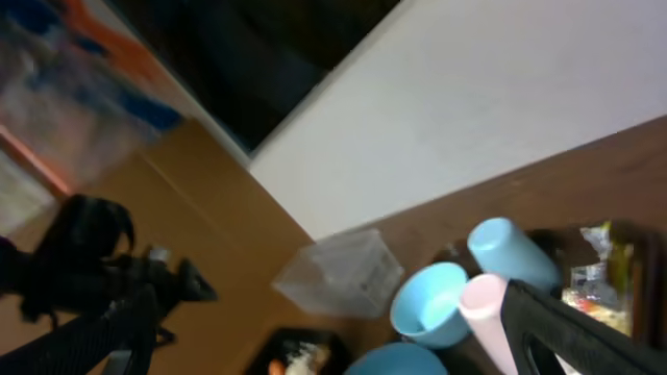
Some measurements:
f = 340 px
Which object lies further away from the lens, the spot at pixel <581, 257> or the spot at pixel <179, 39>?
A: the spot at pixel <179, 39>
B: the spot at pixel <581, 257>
A: the spot at pixel <179, 39>
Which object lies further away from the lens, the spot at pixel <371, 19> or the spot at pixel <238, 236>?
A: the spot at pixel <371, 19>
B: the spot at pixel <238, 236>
B: the spot at pixel <238, 236>
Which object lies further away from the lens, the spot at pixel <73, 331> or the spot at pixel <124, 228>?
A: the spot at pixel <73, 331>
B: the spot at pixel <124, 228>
B: the spot at pixel <124, 228>
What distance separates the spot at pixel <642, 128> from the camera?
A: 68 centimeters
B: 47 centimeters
B: 47 centimeters
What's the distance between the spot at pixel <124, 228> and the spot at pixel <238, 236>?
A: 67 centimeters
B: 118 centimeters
A: 67 centimeters
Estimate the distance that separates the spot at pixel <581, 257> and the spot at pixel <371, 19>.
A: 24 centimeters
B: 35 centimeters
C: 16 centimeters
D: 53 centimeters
D: 53 centimeters
